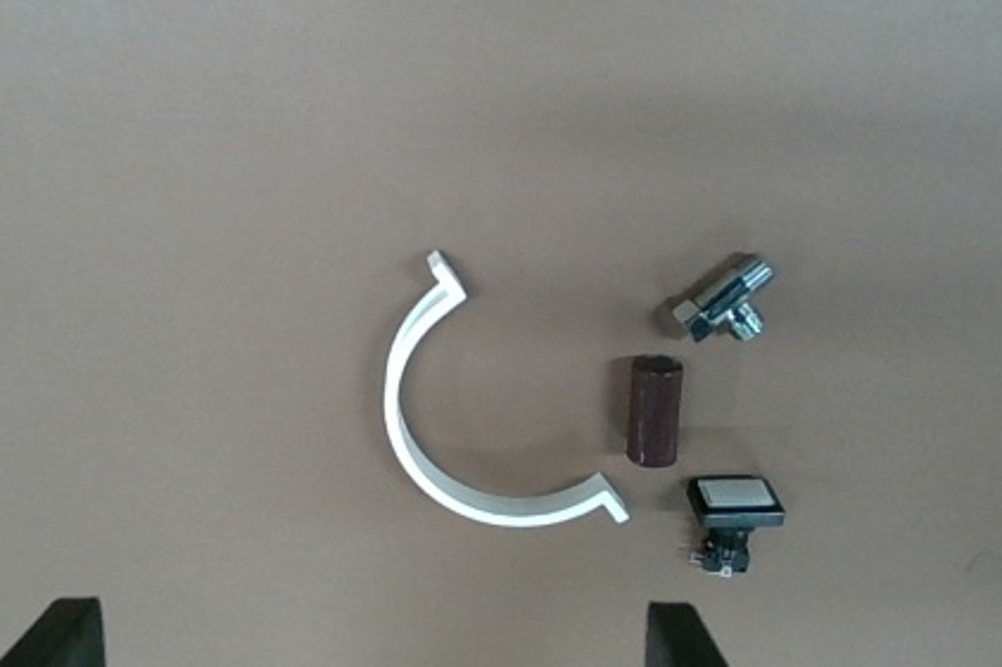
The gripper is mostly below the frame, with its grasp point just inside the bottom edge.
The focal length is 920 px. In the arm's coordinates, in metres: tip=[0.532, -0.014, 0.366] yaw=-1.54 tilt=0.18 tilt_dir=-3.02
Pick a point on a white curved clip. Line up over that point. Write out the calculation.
White curved clip: pixel (554, 509)
Spot straight below the gripper: (402, 241)
Offset right in the picture ≈ 0.088 m
Offset up in the picture ≈ -0.166 m
Picture right, in the arm's axes = (cos(yaw), sin(yaw)) = (cos(-1.54), sin(-1.54)) = (0.031, -1.000)
Picture up, in the arm's axes = (-sin(yaw), cos(yaw)) = (1.000, 0.031)
Move = offset right × picture right + offset up × picture up = 0.088 × (0.031, -1.000) + (-0.166) × (1.000, 0.031) = (-0.163, -0.093) m
Goal = tip + move = (0.532, -0.014) + (-0.163, -0.093) = (0.369, -0.107) m
Length of the move = √((-0.163)² + (-0.093)²) = 0.188 m
Lined up before moving (within 0.02 m)? 0.188 ≥ 0.02, so no
